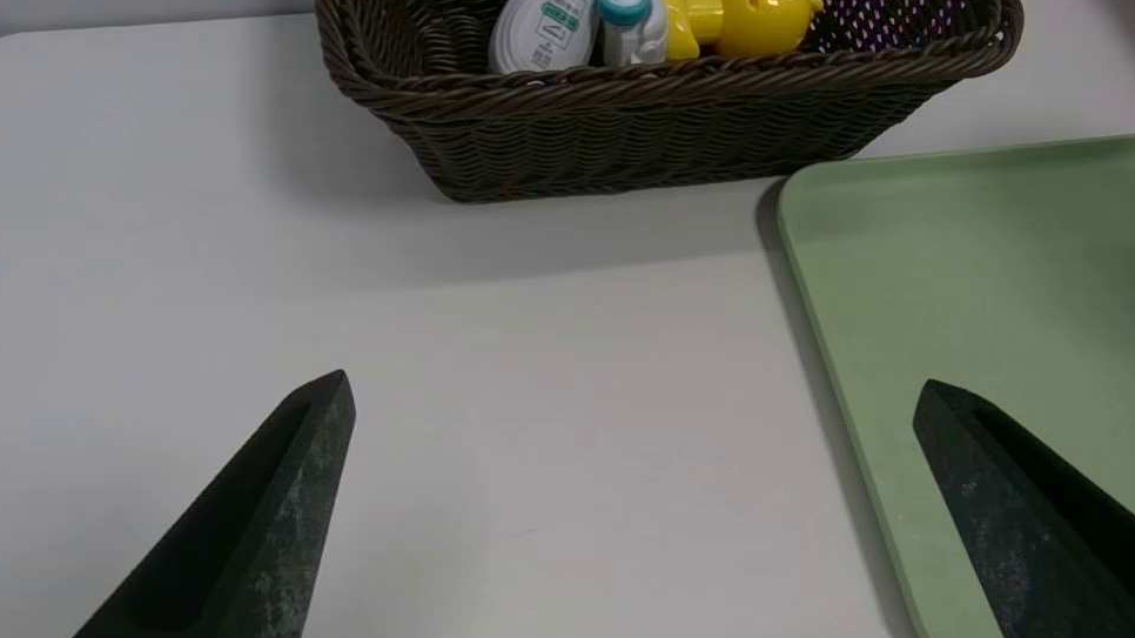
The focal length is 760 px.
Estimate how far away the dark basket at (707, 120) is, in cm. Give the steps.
True span ~ 25.8 cm
Opposite edges: (350, 98), (929, 98)
Span in the image = 929 - 350 = 579 px
Depth = focal length * true span / span in the image = 760 * 25.8 / 579 = 33.9 cm
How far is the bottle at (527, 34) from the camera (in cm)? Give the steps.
True span ~ 4.9 cm
Opposite edges: (492, 34), (593, 34)
Span in the image = 593 - 492 = 101 px
Depth = focal length * true span / span in the image = 760 * 4.9 / 101 = 36.9 cm
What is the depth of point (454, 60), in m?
0.424
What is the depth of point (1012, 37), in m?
0.319
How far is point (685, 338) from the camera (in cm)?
36.3
